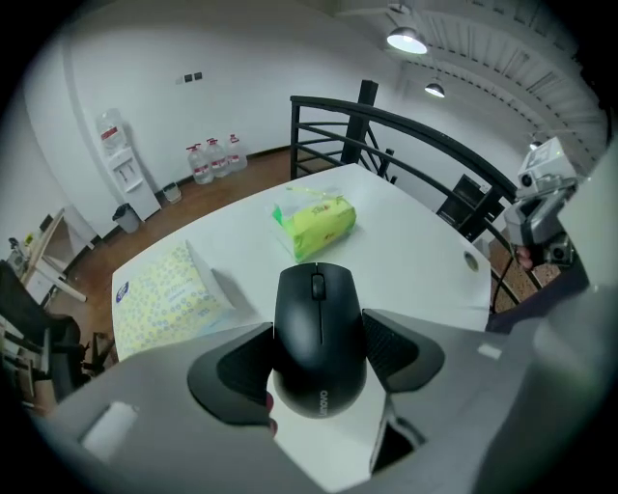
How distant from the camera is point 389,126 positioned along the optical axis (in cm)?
59.8

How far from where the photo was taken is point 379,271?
24.9 cm

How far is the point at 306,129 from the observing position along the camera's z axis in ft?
3.34

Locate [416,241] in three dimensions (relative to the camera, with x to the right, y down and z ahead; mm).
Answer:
(251, -7, 308)

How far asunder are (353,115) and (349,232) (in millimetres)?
871

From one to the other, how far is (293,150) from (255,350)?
153.3 cm

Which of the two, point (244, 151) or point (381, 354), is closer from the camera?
point (381, 354)

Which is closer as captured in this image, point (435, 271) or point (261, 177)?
point (435, 271)

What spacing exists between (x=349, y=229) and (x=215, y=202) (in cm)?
178.3

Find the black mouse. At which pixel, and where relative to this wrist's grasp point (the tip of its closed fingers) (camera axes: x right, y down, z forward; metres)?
(318, 314), offset (-0.004, -0.006, -0.015)

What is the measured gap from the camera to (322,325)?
9.0 cm

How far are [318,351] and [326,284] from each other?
4.7cm

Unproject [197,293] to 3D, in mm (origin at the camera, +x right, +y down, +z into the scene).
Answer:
(-115, 49, 120)

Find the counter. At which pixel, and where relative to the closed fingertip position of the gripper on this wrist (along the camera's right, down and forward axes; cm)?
(414,256), offset (21.5, -2.8, 17.0)

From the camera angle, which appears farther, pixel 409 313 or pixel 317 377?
pixel 409 313

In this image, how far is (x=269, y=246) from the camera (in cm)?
25.4

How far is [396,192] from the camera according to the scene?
1.448 feet

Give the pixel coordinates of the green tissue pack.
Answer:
(316,223)

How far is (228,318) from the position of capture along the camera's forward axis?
0.17 metres

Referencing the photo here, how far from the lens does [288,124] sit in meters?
2.10
